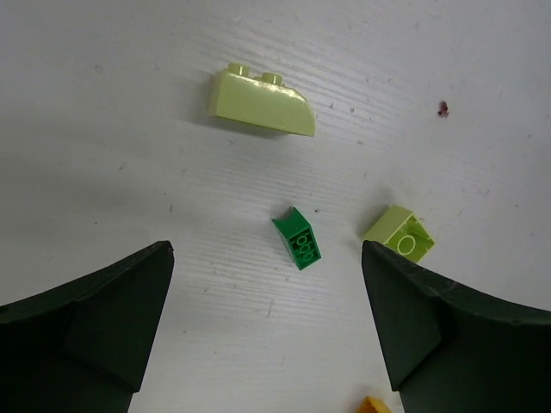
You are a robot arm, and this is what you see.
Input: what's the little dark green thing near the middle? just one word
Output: brick
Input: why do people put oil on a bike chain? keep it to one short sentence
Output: it cuts down friction and helps stop the chain from rusting.
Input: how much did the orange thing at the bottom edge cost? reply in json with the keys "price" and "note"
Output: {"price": null, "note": "can't tell the price from a photo"}
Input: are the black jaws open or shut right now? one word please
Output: open
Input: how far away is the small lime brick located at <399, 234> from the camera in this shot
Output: Estimated at 20.6 cm.
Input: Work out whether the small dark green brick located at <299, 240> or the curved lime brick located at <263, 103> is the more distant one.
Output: The more distant is the small dark green brick.
